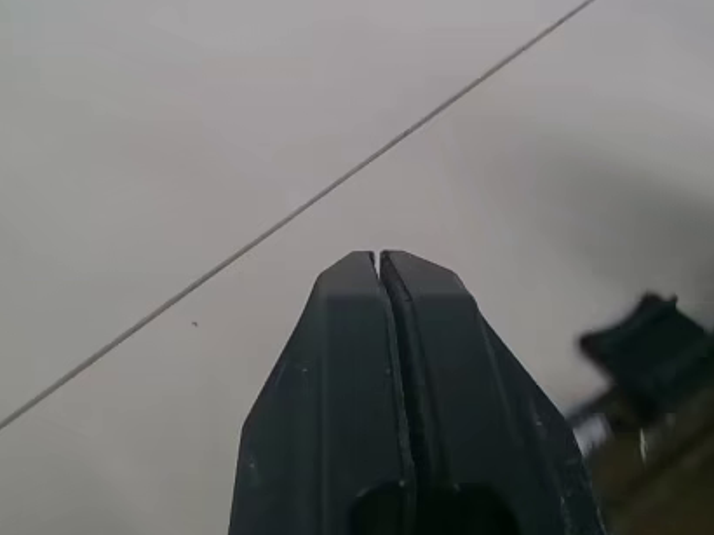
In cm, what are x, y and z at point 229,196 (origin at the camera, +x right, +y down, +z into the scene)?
(-4.4, -2.5, 23.3)

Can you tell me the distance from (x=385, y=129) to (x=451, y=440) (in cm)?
20.5

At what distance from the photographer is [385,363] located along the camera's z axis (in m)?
0.069

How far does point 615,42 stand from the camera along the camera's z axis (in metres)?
0.301

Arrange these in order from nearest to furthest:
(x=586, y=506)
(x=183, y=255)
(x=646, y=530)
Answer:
(x=586, y=506) < (x=646, y=530) < (x=183, y=255)

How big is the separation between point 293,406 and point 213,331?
5.44 inches

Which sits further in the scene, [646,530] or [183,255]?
[183,255]

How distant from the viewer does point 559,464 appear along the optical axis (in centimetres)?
6.3

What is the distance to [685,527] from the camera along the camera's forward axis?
0.541 ft

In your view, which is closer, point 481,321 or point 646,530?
point 481,321

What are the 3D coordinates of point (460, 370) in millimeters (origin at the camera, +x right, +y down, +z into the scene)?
(10, 10, 68)

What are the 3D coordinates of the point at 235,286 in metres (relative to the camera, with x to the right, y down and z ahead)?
(-0.037, 0.006, 0.210)

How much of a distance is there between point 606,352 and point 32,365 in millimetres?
158

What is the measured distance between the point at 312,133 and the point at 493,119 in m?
0.069

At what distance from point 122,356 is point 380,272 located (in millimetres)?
129

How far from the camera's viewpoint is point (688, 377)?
18.4 cm

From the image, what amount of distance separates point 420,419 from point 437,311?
14 millimetres

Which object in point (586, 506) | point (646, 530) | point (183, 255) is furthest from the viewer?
point (183, 255)

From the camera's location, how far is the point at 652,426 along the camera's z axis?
176mm

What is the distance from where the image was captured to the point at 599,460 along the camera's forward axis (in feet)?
0.560

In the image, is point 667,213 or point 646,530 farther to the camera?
point 667,213

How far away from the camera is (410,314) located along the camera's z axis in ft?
0.242

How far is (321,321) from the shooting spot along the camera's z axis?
0.074 metres
